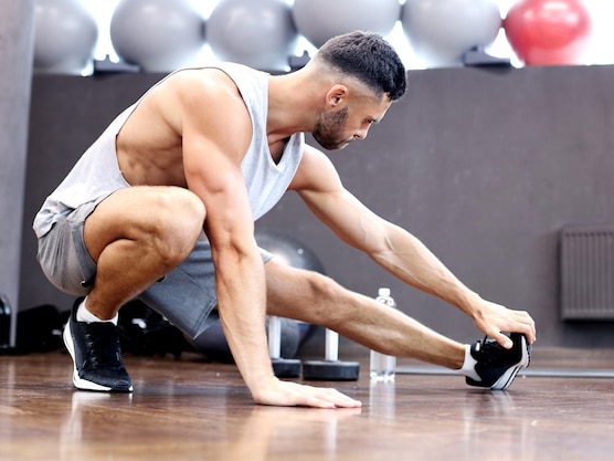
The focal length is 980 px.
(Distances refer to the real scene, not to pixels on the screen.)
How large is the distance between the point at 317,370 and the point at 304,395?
122 cm

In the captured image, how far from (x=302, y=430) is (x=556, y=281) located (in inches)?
149

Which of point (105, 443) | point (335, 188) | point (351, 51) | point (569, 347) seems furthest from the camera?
point (569, 347)

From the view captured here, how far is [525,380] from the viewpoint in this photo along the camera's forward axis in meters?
2.94

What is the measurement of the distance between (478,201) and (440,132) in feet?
1.38

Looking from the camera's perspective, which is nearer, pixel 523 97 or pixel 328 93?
pixel 328 93

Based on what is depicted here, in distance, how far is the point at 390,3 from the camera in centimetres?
479

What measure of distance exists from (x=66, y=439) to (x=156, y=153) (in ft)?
3.01

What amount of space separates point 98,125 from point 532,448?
179 inches

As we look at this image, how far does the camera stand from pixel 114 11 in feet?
16.9

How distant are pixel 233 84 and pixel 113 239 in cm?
39

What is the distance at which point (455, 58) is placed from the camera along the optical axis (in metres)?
5.01

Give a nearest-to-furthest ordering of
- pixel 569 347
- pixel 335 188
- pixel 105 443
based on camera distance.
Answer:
pixel 105 443
pixel 335 188
pixel 569 347

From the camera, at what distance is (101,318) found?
2.08 m

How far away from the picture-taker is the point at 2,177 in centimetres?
476

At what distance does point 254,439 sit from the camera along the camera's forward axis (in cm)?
124

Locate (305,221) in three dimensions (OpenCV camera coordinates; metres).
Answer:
(-0.01, -0.05, 5.19)

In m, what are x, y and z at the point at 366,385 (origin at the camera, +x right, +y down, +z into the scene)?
(0.16, 0.41, 2.61)

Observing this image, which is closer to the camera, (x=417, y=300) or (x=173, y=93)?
(x=173, y=93)

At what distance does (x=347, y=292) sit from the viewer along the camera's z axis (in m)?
2.38

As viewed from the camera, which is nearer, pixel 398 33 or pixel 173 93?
pixel 173 93

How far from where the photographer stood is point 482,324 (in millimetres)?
2217

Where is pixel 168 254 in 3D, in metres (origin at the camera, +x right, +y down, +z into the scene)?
(-0.27, 0.05, 1.89)
